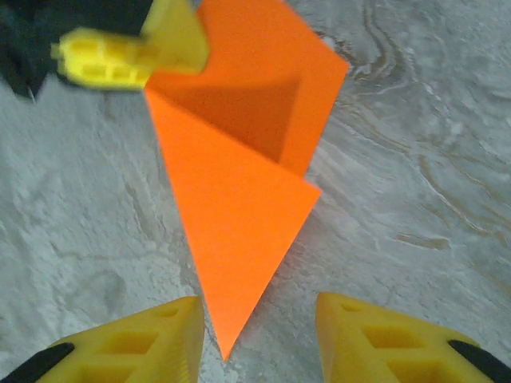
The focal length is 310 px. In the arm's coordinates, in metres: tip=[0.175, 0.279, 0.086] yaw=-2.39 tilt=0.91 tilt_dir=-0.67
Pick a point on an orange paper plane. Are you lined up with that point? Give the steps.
Orange paper plane: at (238, 125)
Where the gripper would land if it went straight down: (286, 323)
Gap right in the picture: about -0.015 m
Gap up in the picture: about 0.094 m
Picture right, in the arm's axes = (cos(yaw), sin(yaw)) = (cos(-2.39), sin(-2.39)) = (-0.731, -0.683)
Picture up, in the arm's axes = (-sin(yaw), cos(yaw)) = (0.683, -0.731)
Move = gap right * picture right + gap up * picture up = -0.015 * (-0.731, -0.683) + 0.094 * (0.683, -0.731) = (0.075, -0.058) m
New position = tip + move = (0.175, 0.279) + (0.075, -0.058) = (0.250, 0.221) m
Distance to move = sqrt(0.075^2 + (-0.058)^2) = 0.095 m
Lined up (within 0.02 m)? 0.095 >= 0.02, so no
